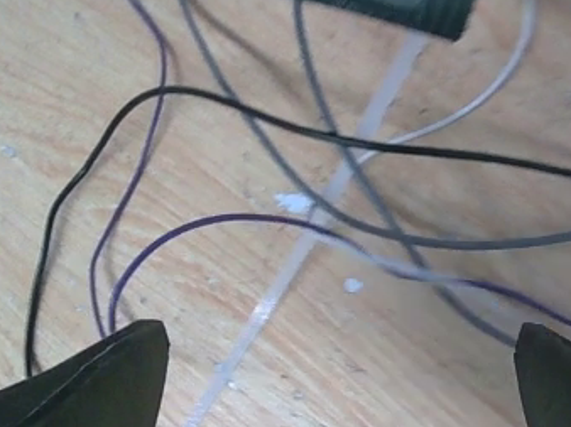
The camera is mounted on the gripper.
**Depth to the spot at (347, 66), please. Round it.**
23 cm

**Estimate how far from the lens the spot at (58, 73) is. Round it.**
28 cm

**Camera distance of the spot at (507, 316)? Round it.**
20 cm

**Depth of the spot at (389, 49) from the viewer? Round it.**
23 cm

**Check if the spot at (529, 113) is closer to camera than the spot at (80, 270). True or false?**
True

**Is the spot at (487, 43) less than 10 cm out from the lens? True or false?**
False

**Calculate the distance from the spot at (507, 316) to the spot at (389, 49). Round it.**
10 cm

